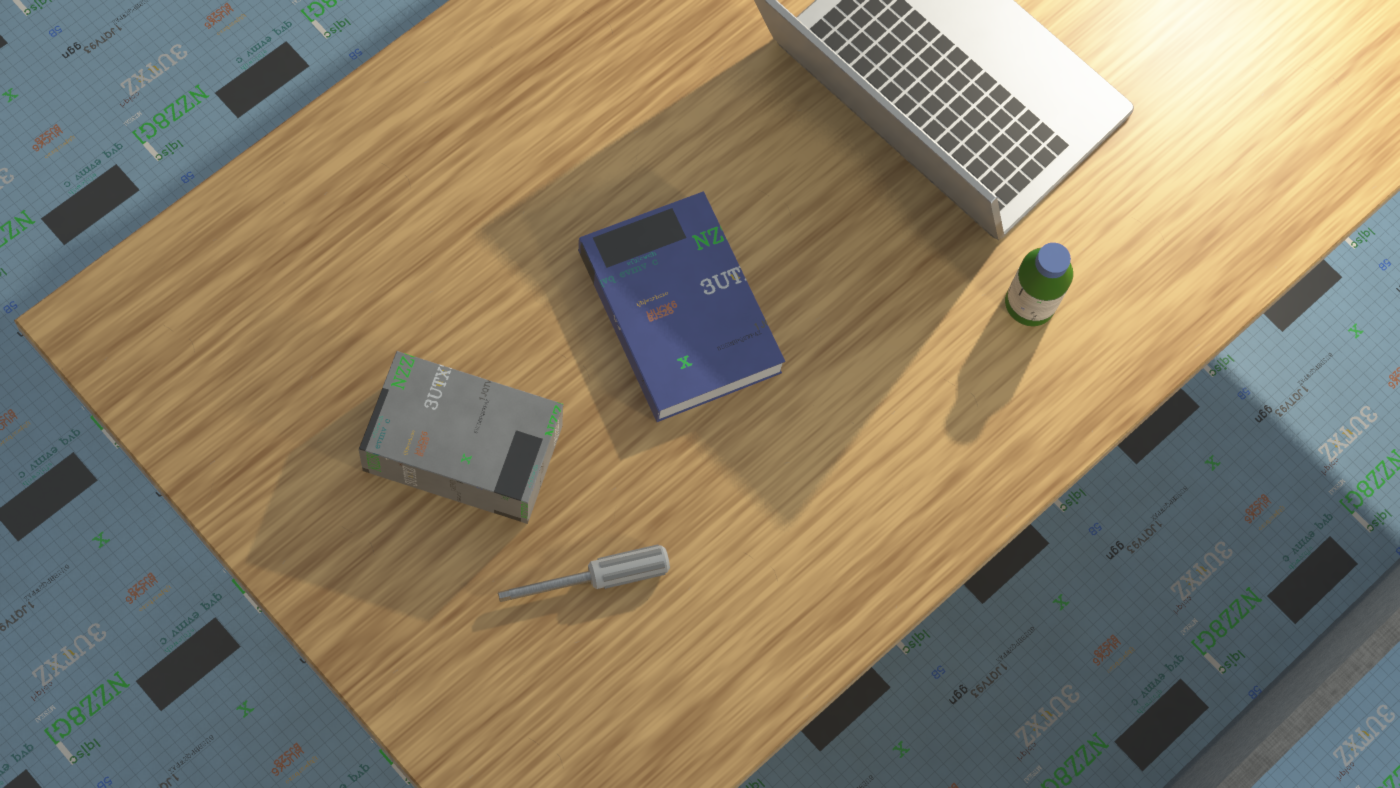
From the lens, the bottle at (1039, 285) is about 214cm away.
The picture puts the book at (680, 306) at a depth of 217cm.
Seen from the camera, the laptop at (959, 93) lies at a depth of 229cm.
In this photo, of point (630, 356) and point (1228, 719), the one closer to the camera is point (630, 356).
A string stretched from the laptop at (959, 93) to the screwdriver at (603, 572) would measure 60cm.
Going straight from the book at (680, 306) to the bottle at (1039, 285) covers 33cm.
